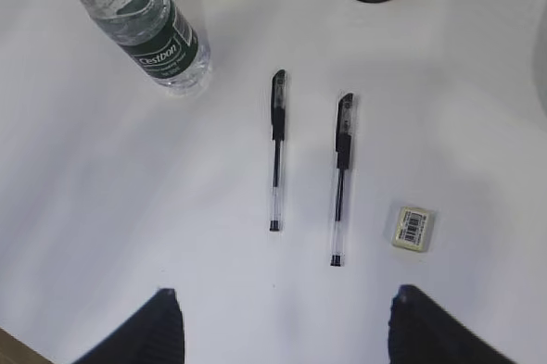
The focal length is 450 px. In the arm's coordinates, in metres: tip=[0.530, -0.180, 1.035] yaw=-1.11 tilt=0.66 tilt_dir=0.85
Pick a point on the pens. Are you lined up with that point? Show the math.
Pens: pixel (277, 149)
Going straight down, the gripper lands at: (367, 290)
Gap right in the image ≈ -0.075 m
Gap up in the image ≈ 0.124 m
Image right, in the arm's axes = (cos(yaw), sin(yaw)) = (cos(-1.11), sin(-1.11)) = (0.445, -0.896)
Image up, in the arm's axes = (-sin(yaw), cos(yaw)) = (0.896, 0.445)
Move = gap right * image right + gap up * image up = -0.075 * (0.445, -0.896) + 0.124 * (0.896, 0.445) = (0.078, 0.122) m
Goal = tip + move = (0.530, -0.180) + (0.078, 0.122) = (0.608, -0.058) m
Distance to move = sqrt(0.078^2 + 0.122^2) = 0.145 m
Lined up (within 0.02 m)? 0.145 >= 0.02, so no
